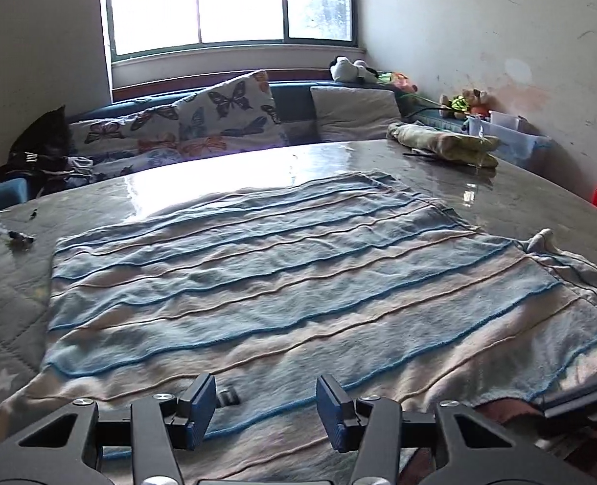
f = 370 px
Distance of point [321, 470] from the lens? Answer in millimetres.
Its depth is about 136mm.

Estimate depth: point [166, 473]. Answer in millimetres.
Looks like 58mm.

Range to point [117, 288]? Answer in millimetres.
I'd say 265mm.

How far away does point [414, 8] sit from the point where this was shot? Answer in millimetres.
2212mm from the camera.

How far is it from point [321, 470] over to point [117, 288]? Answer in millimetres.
It's about 213mm.

